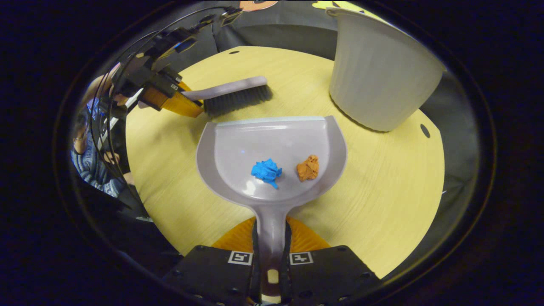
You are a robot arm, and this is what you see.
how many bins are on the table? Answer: just one
Depth to the orange paper wad at <308, 167>, please. Measure in centimeters. Reply in plain English. Answer: About 16.5 centimetres.
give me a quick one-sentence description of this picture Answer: A fisheye view of a light wood table where a gripper holds a grey dustpan with a blue and an orange crumpled wad in it, with a brush held by another gripper and a whitish bin nearby.
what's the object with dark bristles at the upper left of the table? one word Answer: Brush
